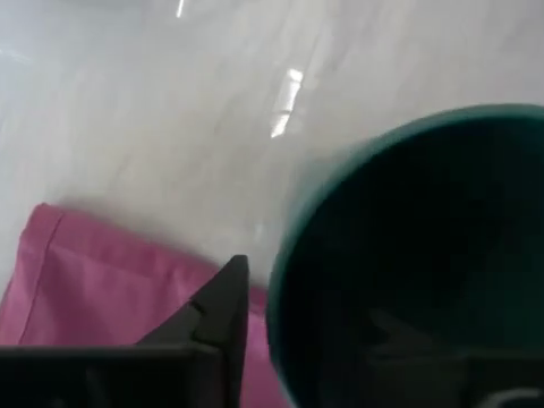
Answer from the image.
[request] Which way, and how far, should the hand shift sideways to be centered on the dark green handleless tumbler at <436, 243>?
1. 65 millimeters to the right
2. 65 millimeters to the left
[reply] 1
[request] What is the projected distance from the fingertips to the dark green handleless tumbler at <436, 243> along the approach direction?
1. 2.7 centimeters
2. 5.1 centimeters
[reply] 1
